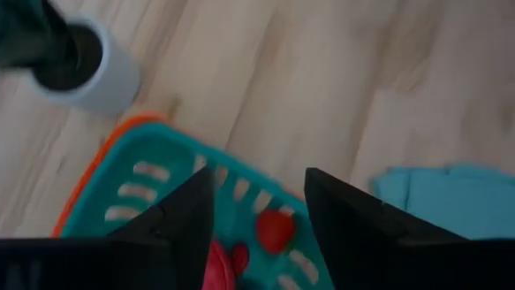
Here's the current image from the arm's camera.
(1) What lateral and vertical jog brings the TCP onto the line toward the light-blue cloth at <458, 196> (cm)? No need to be exact. Digits only. Count right and down as positive.
Solution: [21, 10]
